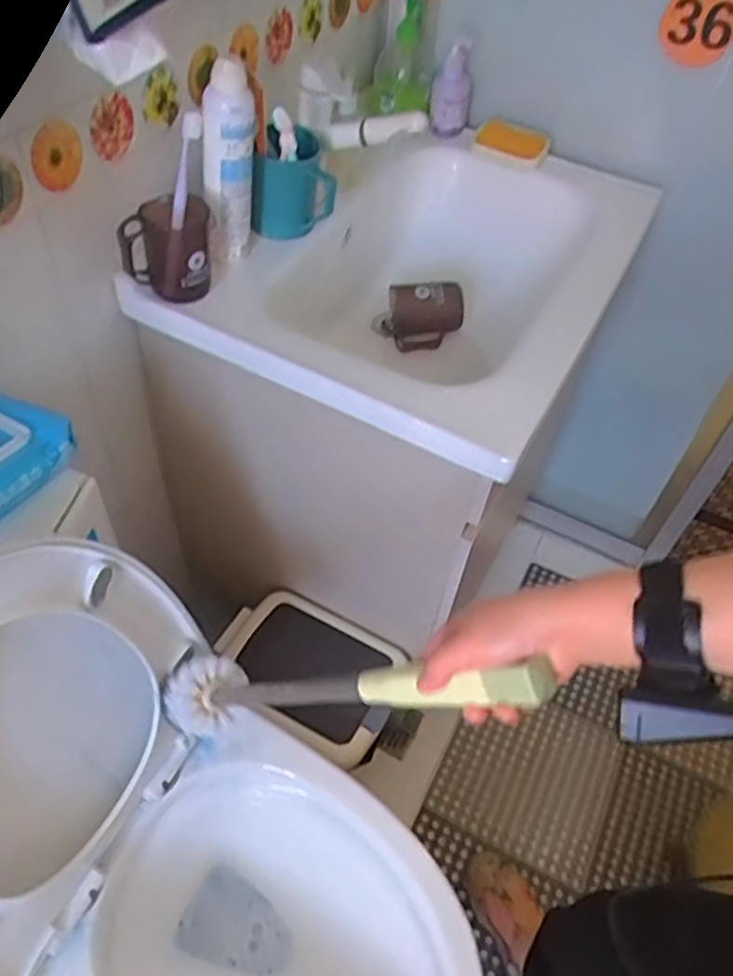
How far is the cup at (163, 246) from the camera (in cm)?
76.8
